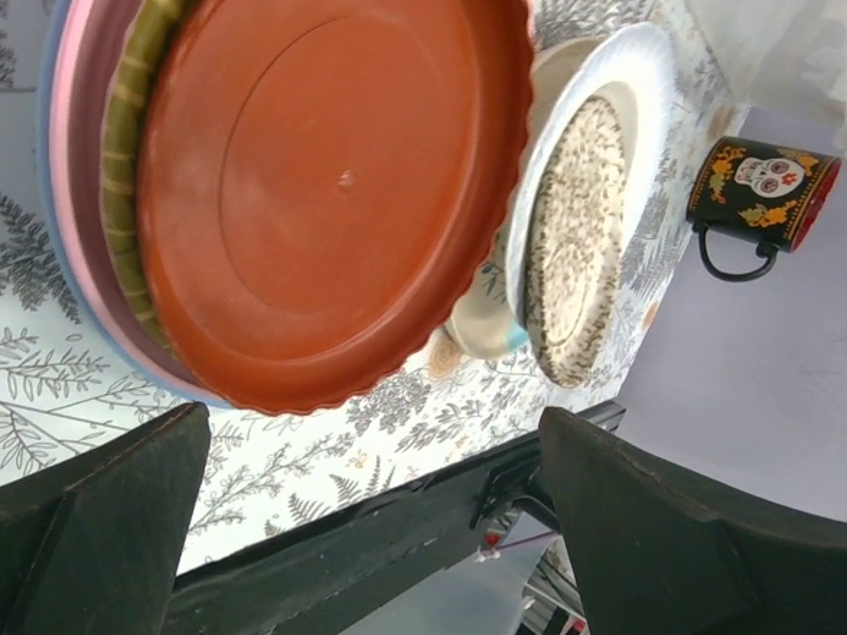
- Along the approach vector, what's the offset from the TCP to the pink plate located at column 98, row 20?
- The pink plate located at column 98, row 20 is 0.052 metres ahead.
- From the tips of the fingers, how far forward along the approach axis is the red-brown plate located at column 336, row 139?
- Roughly 0.095 metres.
- Verify: TCP axis passes within 0.01 metres of the red-brown plate located at column 336, row 139. Reply YES or NO.
- NO.
- What's the distance between the gripper's fingertips and the woven yellow plate located at column 153, row 28?
- 0.106 metres from the fingertips.
- Left of the end effector or right of it, where's the pink plate located at column 98, row 20?
- Left, judging by the image.
